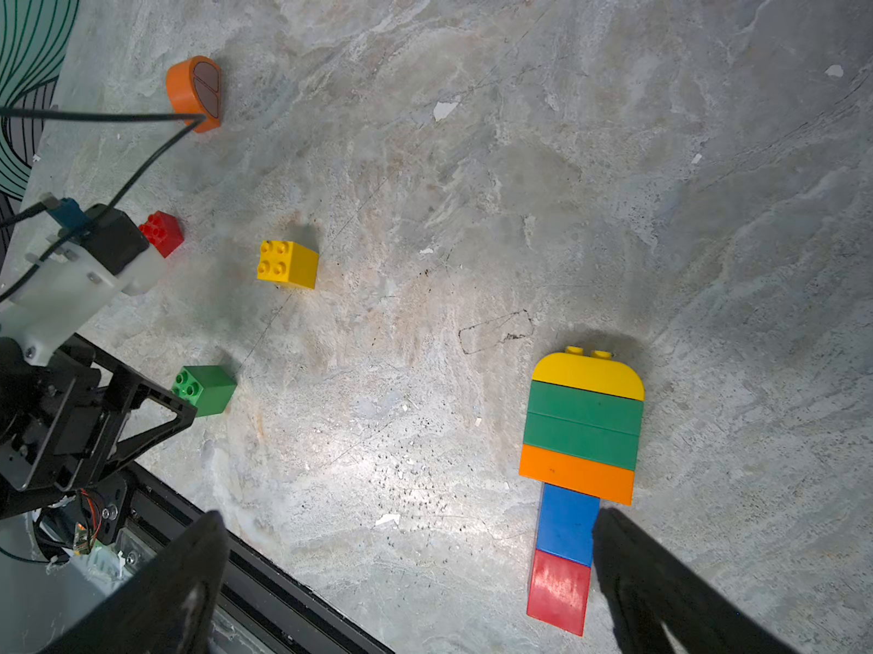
For the jaws to reach the orange round-topped brick located at x=192, y=80, they need to travel 214 millimeters left, 126 millimeters up and 363 millimeters forward.
From the fingertips, the distance to the blue oblong lego brick located at x=566, y=509 comes to 175 millimeters.
Compared with the fingertips, the yellow square brick located at x=286, y=260 sits off to the side by 101 millimeters left.
In the pointing direction, the distance still to close between the jaws and the yellow square brick located at x=286, y=260 is 236 millimeters.
